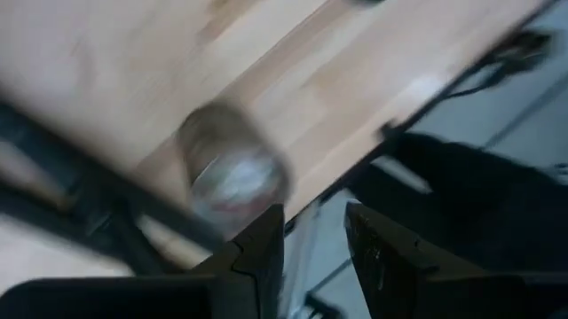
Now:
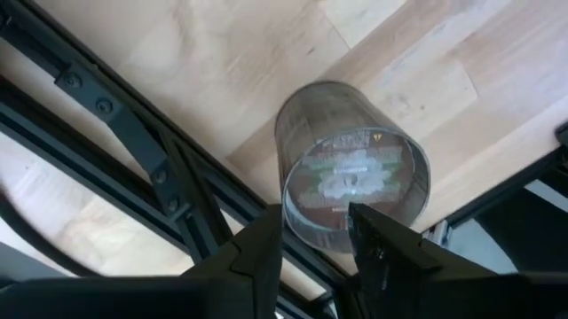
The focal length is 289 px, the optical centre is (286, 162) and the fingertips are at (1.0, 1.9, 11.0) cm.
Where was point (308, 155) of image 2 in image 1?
[214, 163]
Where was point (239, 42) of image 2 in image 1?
[140, 71]
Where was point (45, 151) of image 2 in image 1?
out of view
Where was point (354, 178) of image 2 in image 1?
[244, 178]
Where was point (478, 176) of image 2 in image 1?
[332, 167]
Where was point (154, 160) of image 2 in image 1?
[67, 179]
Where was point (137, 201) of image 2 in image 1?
[46, 218]
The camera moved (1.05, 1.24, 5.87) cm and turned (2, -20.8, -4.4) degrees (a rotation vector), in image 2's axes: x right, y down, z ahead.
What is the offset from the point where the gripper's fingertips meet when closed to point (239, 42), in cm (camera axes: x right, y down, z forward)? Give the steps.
Same point in image 1: (140, 71)
Lens distortion: small
With the camera's turn undone = (140, 71) rotated by (-2, 20.8, 4.4) degrees = (262, 84)
Disparity in y = 84 − 42 = 42 px
Pixels from centre = 84 − 162 = -78 px
Depth = (focal length × move down − pixels from centre × move ahead) / disparity = (289 × 1.24 − (-78) × 5.87) / 42 = (358.36 − (-457.86)) / 42 = 816.22 / 42 = 19.4 cm
Right of the camera = (x − centre x) × depth / focal length = (239 − 286) × 19.4 / 289 = -3.2 cm
Down from the camera = (y − centre y) × depth / focal length = (42 − 162) × 19.4 / 289 = -8.1 cm
Offset = (right, down, depth) − fingertips = (-3.2, -8.1, 19.4) − (1.0, 1.9, 11.0) = (-4.2, -10.0, 8.4) cm
Between the fingers? no
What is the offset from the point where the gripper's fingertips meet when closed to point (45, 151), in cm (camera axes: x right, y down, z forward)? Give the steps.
Same point in image 1: out of view, so can't triangulate
Estimated depth ≈ 20.5 cm
Right of the camera ≈ -17.3 cm
Down from the camera ≈ -0.8 cm
Offset = (right, down, depth) − fingertips = (-17.3, -0.8, 20.5) − (1.0, 1.9, 11.0) = (-18.3, -2.7, 9.5) cm
Between the fingers? no
